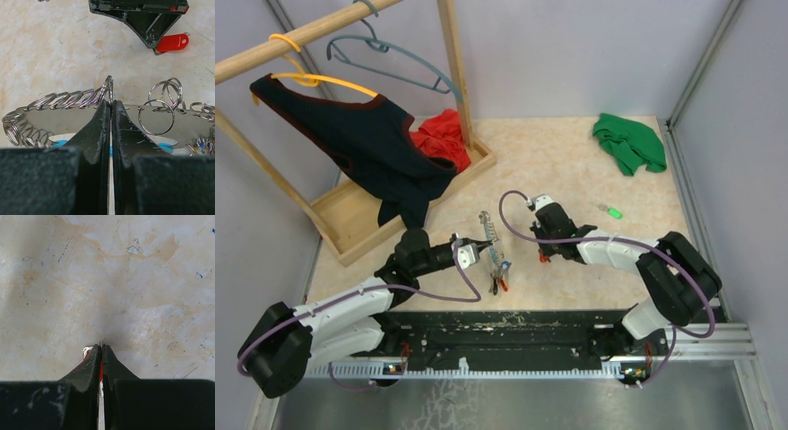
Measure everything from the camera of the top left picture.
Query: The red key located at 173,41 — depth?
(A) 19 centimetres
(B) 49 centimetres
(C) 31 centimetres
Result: C
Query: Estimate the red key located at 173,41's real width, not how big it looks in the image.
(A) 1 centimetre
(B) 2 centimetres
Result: B
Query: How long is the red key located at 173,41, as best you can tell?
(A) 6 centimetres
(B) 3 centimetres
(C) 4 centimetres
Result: C
